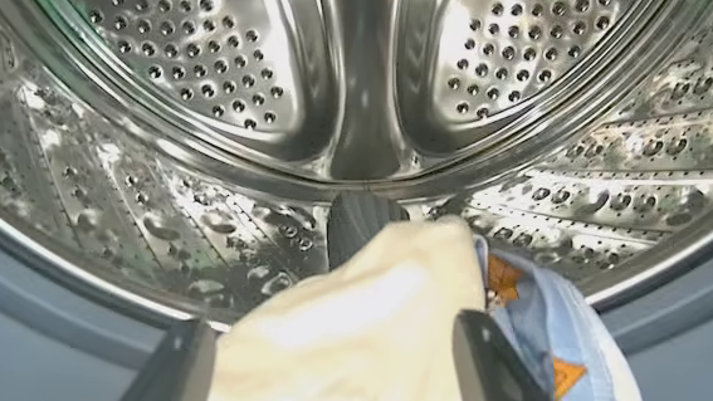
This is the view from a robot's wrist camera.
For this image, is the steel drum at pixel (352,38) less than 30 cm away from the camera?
No
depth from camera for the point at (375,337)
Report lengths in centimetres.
Roughly 18.9 cm
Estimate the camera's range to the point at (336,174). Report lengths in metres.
Roughly 0.495 m
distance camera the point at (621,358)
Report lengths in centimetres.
Roughly 18.0 cm
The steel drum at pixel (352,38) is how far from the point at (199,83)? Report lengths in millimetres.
Roughly 125 mm
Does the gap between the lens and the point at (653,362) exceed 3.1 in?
Yes
